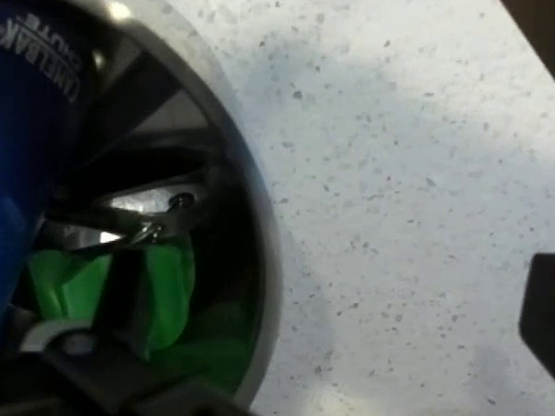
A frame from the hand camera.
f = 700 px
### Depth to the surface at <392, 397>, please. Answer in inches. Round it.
13 inches.

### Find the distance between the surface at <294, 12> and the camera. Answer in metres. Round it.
0.26 metres.

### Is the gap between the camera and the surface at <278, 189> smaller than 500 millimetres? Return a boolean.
True

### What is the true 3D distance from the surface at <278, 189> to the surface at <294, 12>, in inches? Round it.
3 inches.

